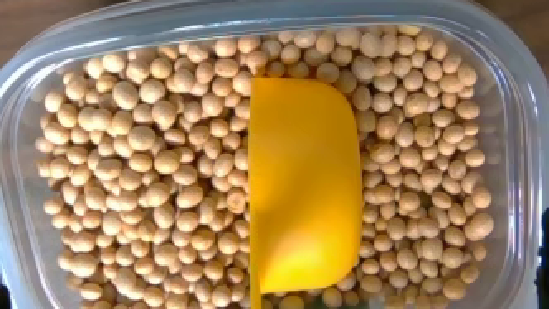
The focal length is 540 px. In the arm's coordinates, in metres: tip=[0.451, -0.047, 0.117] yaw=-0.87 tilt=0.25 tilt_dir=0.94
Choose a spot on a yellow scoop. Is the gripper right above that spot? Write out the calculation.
Yellow scoop: at (303, 182)
Spot straight below the gripper: (264, 179)
Gap right in the image: about 0.011 m
Gap up in the image: about -0.001 m
Image right, in the arm's axes = (cos(yaw), sin(yaw)) = (cos(-0.87), sin(-0.87)) = (0.645, -0.764)
Image up, in the arm's axes = (-sin(yaw), cos(yaw)) = (0.764, 0.645)
Move = gap right * image right + gap up * image up = 0.011 * (0.645, -0.764) + (-0.001) * (0.764, 0.645) = (0.006, -0.009) m
Target = tip + move = (0.451, -0.047) + (0.006, -0.009) = (0.457, -0.056) m
Distance to move = sqrt(0.006^2 + (-0.009)^2) = 0.011 m
Lined up (within 0.02 m)? 0.011 < 0.02, so yes
